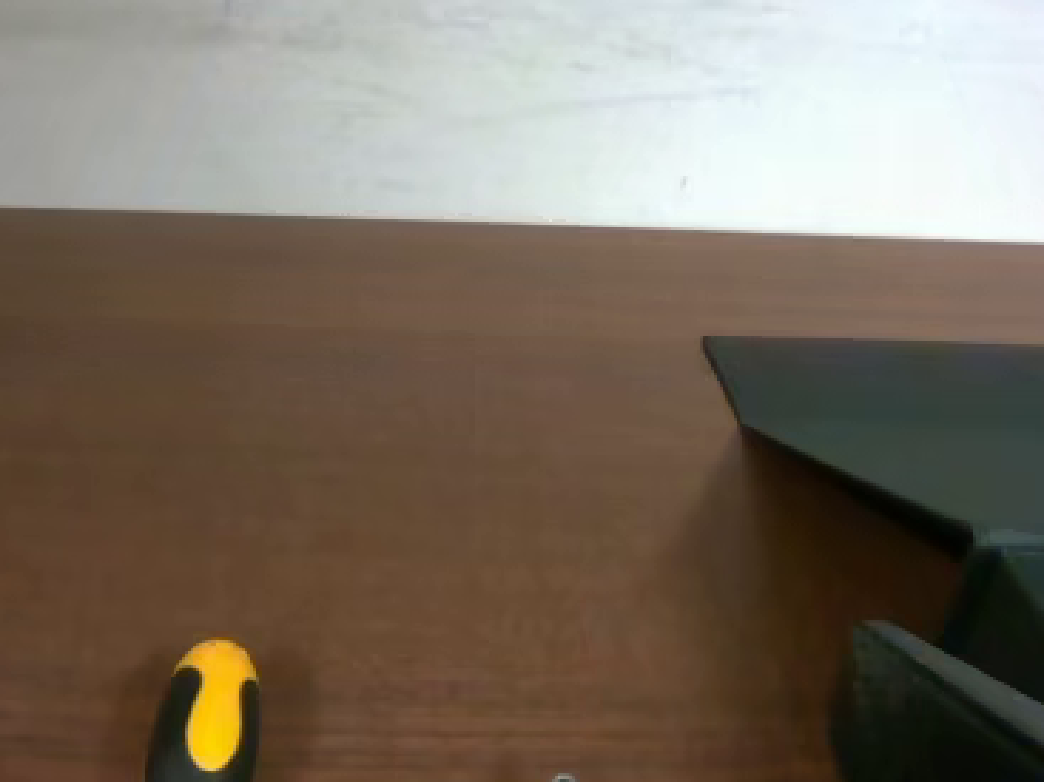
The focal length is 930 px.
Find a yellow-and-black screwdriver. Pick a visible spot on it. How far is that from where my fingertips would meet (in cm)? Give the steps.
Where the fingertips would meet: pixel (392, 676), depth ≈ 9.5 cm
Yellow-and-black screwdriver: pixel (206, 732), depth ≈ 24.8 cm
Forward = object depth − fingertip depth = 24.8 − 9.5 = 15.3 cm
Right of the fingertips ≈ -5.2 cm
Down from the fingertips ≈ 7.0 cm
Total distance = √(forward² + right² + down²) = √(15.3² + (-5.2)² + 7.0²) = 17.6 cm
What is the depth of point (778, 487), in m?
0.390
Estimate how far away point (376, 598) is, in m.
0.333
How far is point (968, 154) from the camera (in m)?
0.588
